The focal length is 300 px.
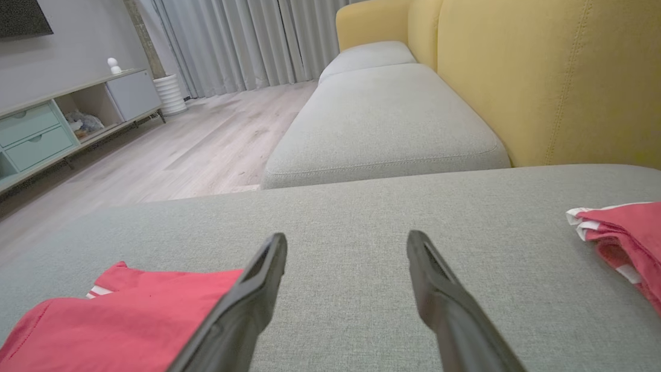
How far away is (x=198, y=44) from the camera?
3661 millimetres

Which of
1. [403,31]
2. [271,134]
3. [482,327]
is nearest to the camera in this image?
[482,327]

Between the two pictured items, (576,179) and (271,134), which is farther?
(271,134)

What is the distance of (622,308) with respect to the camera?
0.214 metres

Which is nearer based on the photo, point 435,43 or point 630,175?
point 630,175

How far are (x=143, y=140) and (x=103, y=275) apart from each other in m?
2.613

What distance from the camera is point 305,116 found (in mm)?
969

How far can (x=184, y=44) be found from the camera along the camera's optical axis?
366.9 centimetres

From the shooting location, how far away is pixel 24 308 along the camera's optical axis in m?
0.349

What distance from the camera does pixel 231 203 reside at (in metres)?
0.499

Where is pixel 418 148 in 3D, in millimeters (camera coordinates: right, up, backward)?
(188, 80, -636)

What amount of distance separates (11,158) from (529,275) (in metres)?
2.448

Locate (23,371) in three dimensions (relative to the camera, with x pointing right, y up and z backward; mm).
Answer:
(-239, -142, -212)

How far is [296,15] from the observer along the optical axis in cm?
343.5

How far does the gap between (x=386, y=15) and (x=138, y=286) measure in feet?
9.273

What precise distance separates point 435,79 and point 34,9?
110.15 inches

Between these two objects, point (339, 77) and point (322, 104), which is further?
point (339, 77)

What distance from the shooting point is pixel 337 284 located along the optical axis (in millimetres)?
285

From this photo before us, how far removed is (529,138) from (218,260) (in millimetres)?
605

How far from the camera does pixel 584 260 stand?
0.861ft

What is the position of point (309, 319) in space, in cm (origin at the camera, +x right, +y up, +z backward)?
(-1.9, -12.0, -25.7)

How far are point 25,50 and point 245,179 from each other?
201.2cm

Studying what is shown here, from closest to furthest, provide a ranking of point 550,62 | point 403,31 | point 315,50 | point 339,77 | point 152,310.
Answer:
point 152,310, point 550,62, point 339,77, point 403,31, point 315,50
